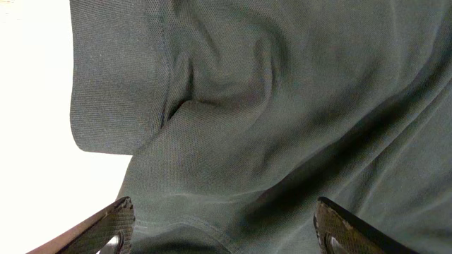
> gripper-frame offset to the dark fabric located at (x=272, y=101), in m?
right: 0.035, up: 0.014, forward: 0.092
